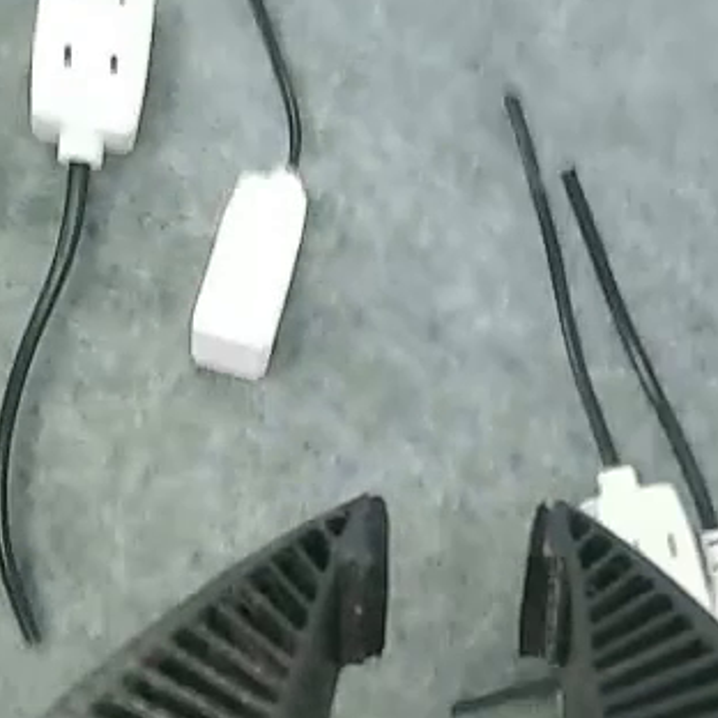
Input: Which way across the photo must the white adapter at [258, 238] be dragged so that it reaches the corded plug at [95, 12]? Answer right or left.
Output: left
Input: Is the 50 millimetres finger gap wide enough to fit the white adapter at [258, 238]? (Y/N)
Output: Y
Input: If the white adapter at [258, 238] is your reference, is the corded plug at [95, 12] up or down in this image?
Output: up
